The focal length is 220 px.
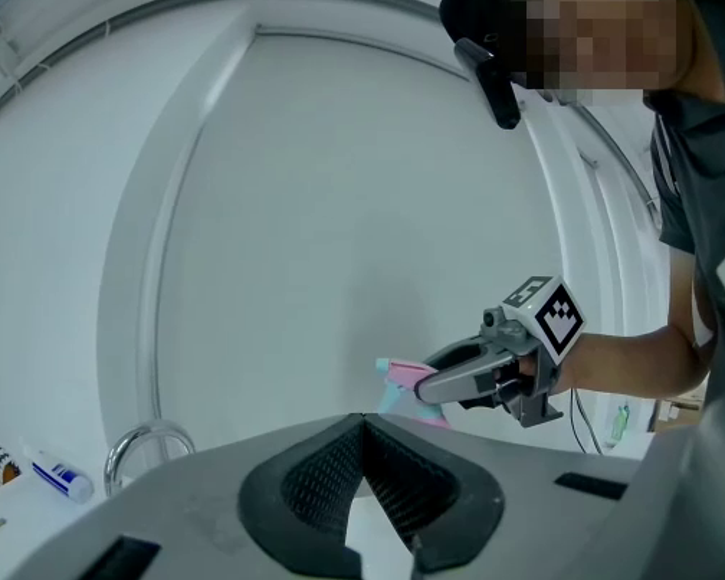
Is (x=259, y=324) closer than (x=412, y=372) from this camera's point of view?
No

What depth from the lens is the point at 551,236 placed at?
81.4 cm

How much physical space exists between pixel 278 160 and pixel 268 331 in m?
0.49

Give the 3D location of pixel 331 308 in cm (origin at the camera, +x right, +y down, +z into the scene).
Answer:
(-7.8, 4.7, 53.8)

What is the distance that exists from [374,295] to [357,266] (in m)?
0.09

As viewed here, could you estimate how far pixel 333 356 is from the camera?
52.0 centimetres

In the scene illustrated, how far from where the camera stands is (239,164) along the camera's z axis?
1.774 ft

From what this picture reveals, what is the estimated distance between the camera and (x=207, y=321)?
461 millimetres

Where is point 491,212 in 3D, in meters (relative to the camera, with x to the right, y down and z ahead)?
(0.474, -0.294, 0.726)

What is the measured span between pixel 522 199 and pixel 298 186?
0.90 meters

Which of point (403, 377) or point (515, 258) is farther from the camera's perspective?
point (515, 258)

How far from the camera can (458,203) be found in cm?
69.1

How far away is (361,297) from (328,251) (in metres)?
0.15

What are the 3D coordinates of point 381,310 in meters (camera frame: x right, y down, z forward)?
(0.051, 0.053, 0.568)

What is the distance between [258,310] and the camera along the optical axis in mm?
496

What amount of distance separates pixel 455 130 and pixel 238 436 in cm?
129.0

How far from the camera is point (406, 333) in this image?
0.57m

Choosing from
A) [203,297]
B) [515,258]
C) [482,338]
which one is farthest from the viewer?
[515,258]

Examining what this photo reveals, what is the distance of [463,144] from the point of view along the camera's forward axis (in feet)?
2.48

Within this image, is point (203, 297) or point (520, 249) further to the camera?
point (520, 249)

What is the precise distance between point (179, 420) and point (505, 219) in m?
1.24

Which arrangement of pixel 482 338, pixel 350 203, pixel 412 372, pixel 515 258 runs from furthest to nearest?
pixel 515 258 > pixel 350 203 > pixel 482 338 > pixel 412 372

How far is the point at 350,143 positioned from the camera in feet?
2.08
